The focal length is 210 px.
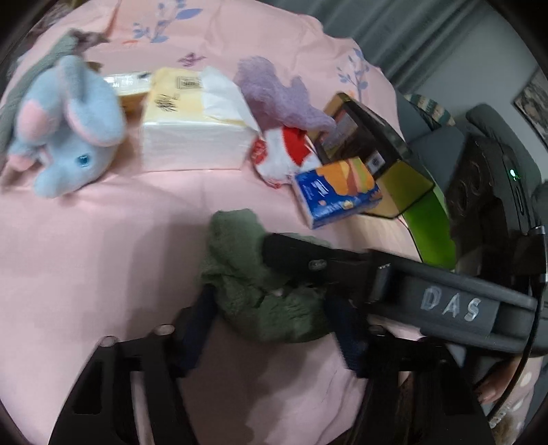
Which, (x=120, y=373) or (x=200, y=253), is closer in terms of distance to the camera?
(x=120, y=373)

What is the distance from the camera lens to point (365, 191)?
17.1 centimetres

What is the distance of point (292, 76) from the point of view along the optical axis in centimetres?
44.1

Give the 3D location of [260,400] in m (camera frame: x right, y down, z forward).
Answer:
(-0.007, 0.102, 0.099)

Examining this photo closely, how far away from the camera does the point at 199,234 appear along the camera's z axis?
140 mm

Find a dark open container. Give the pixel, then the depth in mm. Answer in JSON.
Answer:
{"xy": [373, 151], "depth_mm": 188}

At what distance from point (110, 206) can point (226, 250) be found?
93 millimetres

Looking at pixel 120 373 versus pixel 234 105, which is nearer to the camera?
pixel 120 373

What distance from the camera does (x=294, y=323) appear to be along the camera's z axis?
0.108 m

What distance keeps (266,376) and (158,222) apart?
0.123 m

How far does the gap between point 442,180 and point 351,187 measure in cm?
76.8

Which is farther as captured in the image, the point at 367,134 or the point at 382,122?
the point at 382,122

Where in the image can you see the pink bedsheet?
(86, 257)

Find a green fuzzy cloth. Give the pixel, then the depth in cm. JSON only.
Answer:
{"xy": [260, 294], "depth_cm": 11.4}

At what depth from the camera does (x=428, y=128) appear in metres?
0.768

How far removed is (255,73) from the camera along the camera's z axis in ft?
0.527

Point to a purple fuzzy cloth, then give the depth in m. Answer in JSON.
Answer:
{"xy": [277, 92], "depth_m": 0.163}

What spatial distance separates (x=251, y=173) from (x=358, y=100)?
1.768ft

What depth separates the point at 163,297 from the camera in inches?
4.29

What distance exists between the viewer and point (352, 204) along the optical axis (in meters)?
0.172

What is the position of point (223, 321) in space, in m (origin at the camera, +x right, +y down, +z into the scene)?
(-0.029, 0.053, 0.118)

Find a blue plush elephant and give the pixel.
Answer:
(69, 130)
